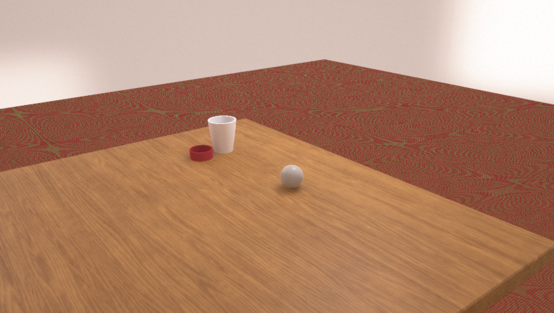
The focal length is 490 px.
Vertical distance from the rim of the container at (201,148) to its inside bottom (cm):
1.6
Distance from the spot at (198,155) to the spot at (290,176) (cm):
24.2
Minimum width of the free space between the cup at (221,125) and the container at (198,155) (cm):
1.2
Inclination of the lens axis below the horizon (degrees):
21
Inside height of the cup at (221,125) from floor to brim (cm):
6.9
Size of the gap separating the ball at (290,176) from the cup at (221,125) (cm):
19.8
